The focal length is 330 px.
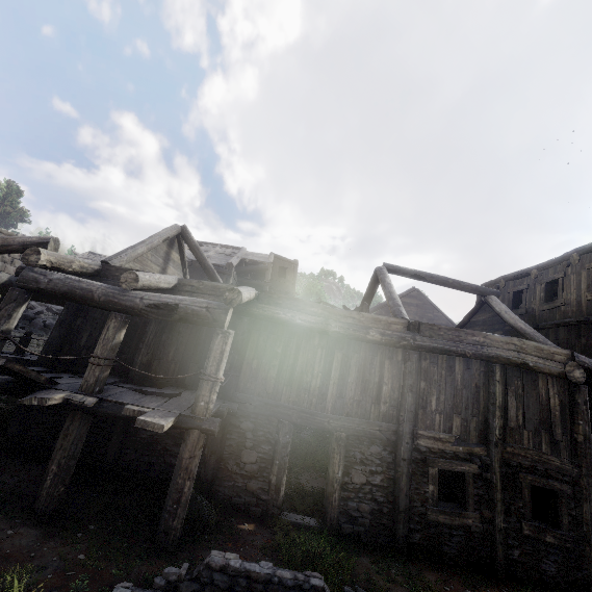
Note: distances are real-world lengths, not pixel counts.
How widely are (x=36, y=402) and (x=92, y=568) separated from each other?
9.25ft

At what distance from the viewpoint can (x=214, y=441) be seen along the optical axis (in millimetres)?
8533

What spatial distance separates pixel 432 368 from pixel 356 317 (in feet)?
8.26

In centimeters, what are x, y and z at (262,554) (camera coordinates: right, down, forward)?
(-67, 524, 674)

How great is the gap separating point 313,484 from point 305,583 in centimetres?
644

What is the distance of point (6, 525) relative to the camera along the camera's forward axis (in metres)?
5.79

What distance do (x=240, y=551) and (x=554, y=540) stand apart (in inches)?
307

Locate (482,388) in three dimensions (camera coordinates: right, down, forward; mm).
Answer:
(5147, 2575, 9097)

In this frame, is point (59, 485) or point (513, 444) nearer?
point (59, 485)

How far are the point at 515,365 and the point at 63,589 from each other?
10.7 metres

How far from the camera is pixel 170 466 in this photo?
8.46 metres

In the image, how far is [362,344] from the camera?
9.33 meters

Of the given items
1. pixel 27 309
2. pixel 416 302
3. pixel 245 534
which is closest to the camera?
pixel 245 534

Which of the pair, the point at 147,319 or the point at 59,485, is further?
the point at 147,319

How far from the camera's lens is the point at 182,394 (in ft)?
26.1

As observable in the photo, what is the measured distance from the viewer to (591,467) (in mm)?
8568

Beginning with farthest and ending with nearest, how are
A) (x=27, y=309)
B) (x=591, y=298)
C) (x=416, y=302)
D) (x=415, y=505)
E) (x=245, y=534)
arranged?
(x=416, y=302) > (x=27, y=309) > (x=591, y=298) > (x=415, y=505) > (x=245, y=534)

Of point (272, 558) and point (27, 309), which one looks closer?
point (272, 558)

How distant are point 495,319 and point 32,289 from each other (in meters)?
14.9

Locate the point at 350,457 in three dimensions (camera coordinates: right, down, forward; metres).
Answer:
(1.40, 4.19, 8.58)

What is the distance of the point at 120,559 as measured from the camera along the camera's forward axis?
549 centimetres

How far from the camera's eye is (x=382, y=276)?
13.5m

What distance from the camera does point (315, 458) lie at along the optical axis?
12.7 meters
